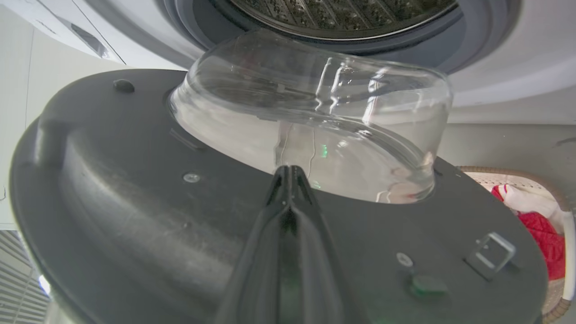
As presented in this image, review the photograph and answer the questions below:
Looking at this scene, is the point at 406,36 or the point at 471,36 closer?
the point at 471,36

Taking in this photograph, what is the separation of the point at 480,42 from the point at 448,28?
52 mm

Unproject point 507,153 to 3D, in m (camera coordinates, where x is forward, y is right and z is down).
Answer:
(0.449, 0.469, -0.014)

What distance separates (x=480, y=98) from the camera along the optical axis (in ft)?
1.039

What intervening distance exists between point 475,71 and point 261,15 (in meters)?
0.343

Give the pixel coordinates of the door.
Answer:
(134, 216)

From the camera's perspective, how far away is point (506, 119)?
1.341ft

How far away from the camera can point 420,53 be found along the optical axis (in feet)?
0.956

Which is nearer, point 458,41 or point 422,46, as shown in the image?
point 458,41

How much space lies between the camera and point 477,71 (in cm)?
26.6

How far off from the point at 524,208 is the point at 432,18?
408 millimetres

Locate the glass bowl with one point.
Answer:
(315, 113)

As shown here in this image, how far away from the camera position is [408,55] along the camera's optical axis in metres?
0.308

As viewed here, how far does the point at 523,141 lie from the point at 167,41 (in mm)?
684

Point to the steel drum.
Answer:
(337,13)

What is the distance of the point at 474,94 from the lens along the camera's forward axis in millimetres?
314

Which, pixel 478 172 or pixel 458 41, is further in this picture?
pixel 478 172

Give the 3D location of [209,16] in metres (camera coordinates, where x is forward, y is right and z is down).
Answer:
(0.296, -0.103, -0.194)

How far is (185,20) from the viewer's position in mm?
263

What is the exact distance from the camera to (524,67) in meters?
0.228
